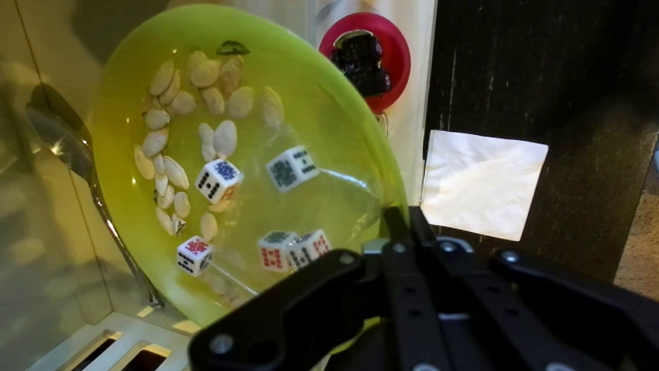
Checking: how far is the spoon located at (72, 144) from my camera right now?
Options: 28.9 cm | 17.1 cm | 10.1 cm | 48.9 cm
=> 28.9 cm
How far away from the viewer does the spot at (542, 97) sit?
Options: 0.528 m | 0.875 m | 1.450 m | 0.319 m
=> 0.528 m
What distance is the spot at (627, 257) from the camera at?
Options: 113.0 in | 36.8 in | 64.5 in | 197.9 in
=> 36.8 in
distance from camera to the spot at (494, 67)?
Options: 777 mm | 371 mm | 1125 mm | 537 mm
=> 537 mm
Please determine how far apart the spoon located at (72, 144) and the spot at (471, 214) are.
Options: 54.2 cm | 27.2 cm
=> 54.2 cm
